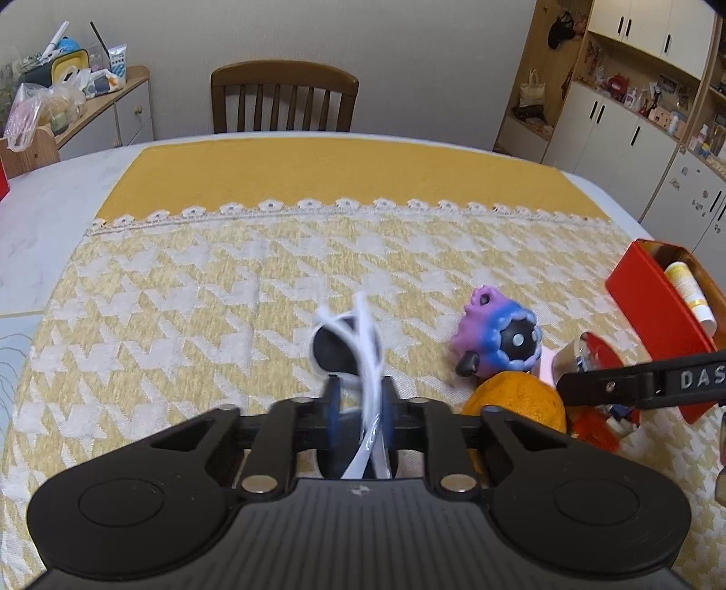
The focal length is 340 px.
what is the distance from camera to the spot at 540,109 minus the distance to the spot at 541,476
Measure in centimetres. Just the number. 227.1
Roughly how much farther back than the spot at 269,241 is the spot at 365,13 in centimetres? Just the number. 49.7
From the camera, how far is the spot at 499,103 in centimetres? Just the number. 107.2
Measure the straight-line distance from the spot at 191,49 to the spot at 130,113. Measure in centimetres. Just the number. 28.2
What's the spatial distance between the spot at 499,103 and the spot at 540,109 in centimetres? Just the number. 188.1
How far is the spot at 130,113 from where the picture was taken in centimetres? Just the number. 61.1
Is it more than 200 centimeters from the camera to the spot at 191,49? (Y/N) N
